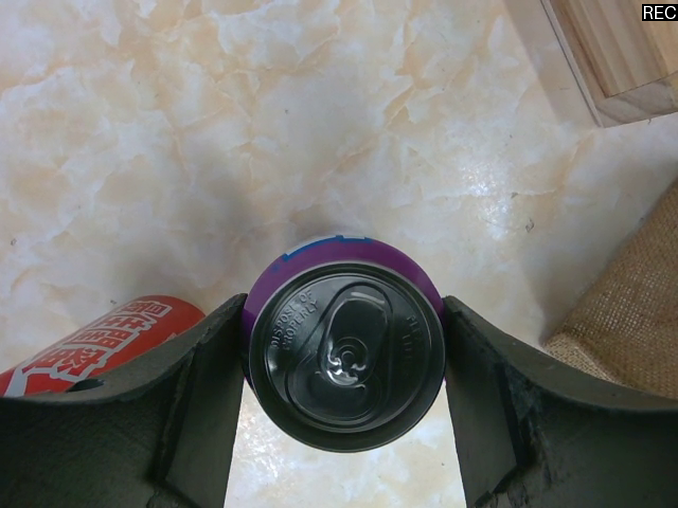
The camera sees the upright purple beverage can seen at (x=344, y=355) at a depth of 115 mm.
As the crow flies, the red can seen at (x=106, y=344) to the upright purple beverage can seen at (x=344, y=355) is 93 mm.
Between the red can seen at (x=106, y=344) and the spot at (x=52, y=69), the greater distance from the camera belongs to the spot at (x=52, y=69).
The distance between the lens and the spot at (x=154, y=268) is 220 mm.
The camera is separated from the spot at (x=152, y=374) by 81 mm.
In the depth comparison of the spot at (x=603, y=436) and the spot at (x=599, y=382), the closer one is the spot at (x=603, y=436).
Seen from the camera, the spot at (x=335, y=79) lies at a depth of 212 mm.
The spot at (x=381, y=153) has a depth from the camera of 219 mm.
